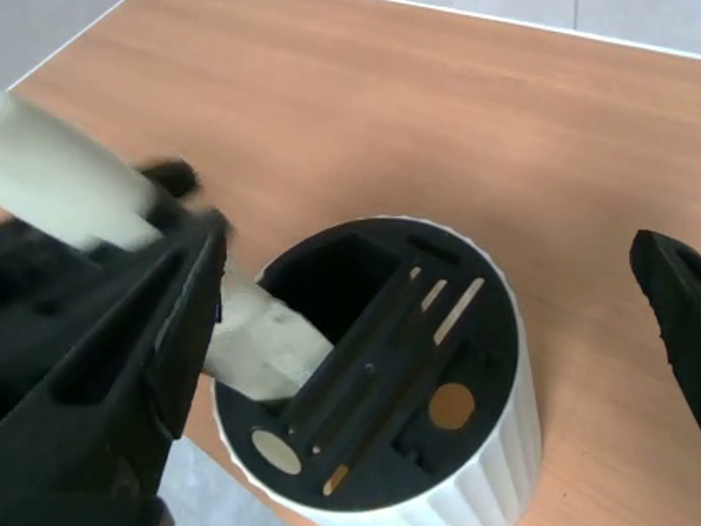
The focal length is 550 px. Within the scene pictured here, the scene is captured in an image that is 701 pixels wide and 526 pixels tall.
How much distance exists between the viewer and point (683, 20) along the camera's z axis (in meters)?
0.512

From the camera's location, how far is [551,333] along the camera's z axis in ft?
1.458

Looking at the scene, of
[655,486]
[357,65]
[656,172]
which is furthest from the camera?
[357,65]

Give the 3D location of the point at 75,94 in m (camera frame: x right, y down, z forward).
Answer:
(-0.429, -0.266, 0.882)

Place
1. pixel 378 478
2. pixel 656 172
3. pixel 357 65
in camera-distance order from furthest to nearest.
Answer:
pixel 357 65 > pixel 656 172 > pixel 378 478

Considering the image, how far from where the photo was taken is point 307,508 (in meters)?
0.230

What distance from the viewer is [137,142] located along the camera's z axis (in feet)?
2.571

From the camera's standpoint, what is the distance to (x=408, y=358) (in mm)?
246

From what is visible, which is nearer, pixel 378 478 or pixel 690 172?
pixel 378 478

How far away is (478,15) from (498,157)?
220 millimetres

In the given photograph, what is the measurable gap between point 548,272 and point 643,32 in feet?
0.959

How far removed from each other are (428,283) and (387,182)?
0.349 metres

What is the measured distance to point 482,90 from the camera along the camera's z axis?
2.060ft

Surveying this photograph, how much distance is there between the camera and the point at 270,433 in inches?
9.96

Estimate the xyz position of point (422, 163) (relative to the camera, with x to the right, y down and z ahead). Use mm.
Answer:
(80, -110, 600)

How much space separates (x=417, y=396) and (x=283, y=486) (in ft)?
0.227

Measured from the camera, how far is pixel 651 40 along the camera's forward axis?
54.7 centimetres

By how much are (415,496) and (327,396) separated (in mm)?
57

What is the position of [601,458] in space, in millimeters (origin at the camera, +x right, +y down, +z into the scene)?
(183, 142, 382)

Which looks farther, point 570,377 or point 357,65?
point 357,65

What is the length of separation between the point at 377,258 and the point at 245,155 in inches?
17.81

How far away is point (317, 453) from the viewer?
240 millimetres

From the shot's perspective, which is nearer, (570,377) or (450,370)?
(450,370)
